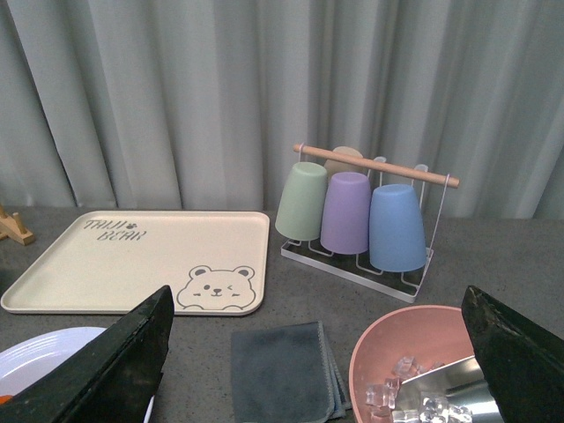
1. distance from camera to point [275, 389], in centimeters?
38.6 cm
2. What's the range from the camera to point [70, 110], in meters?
0.635 m
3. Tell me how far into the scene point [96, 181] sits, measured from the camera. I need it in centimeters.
72.2 cm
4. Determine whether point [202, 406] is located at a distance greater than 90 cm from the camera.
No
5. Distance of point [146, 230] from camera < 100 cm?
Yes
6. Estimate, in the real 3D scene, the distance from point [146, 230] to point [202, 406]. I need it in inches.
15.3 in
